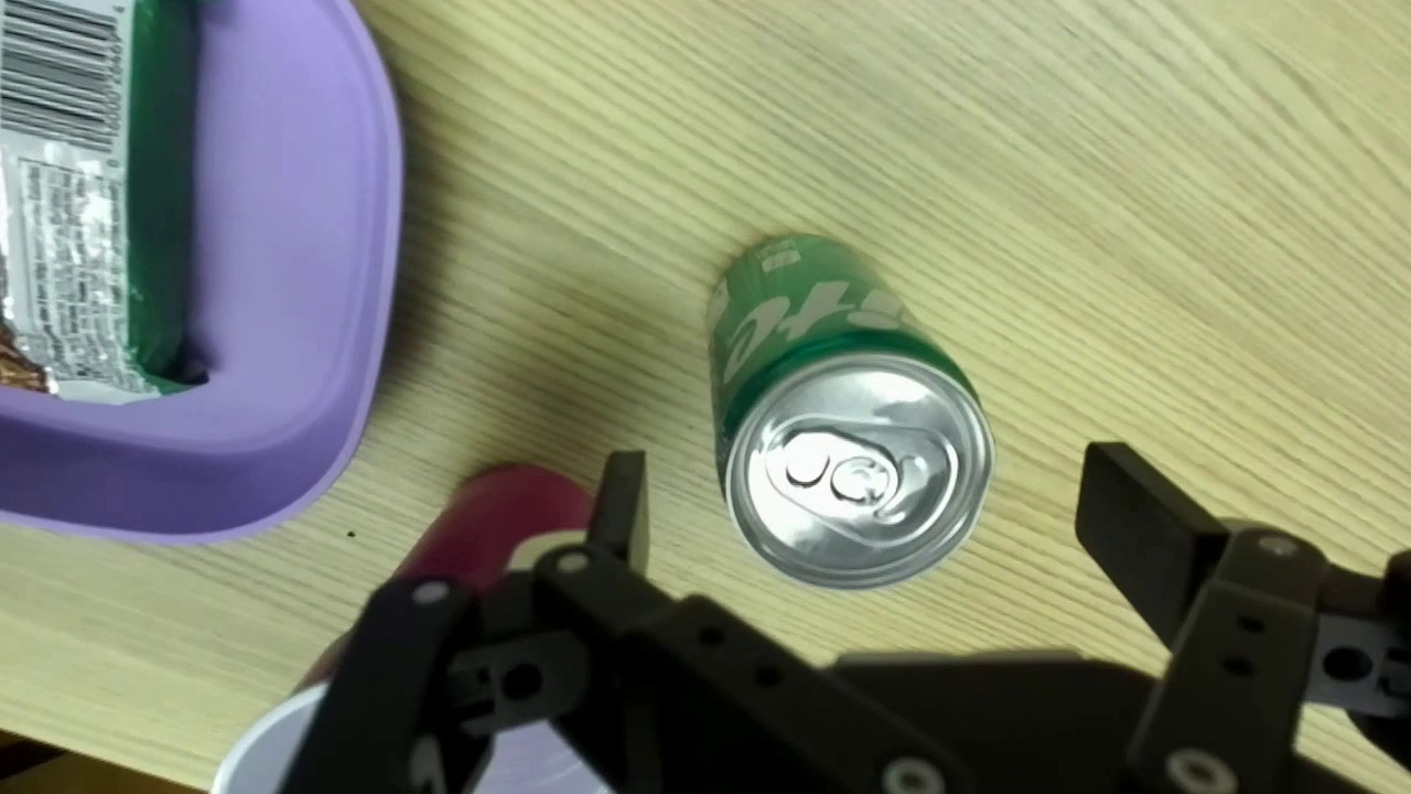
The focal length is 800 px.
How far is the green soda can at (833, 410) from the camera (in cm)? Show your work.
True span ≈ 5.2 cm
Endpoints: (716, 419), (978, 401)
Span in pixels = √((978 - 716)² + (419 - 401)²) = 263 px
Distance from the camera = focal length × true span / span in pixels = 800 × 5.2 / 263 = 15.8 cm
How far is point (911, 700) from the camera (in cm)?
8.7
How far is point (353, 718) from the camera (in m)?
0.08
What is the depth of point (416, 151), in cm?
23.1
